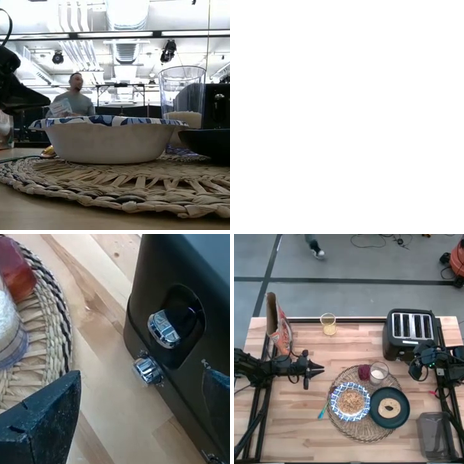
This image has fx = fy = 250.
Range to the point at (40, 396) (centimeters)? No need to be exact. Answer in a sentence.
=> The estimated depth of the point at (40, 396) from the camera is 8 centimeters.
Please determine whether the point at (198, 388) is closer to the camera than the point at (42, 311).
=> Yep.
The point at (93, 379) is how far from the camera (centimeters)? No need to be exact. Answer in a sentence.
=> The depth at the point at (93, 379) is 26 centimeters.
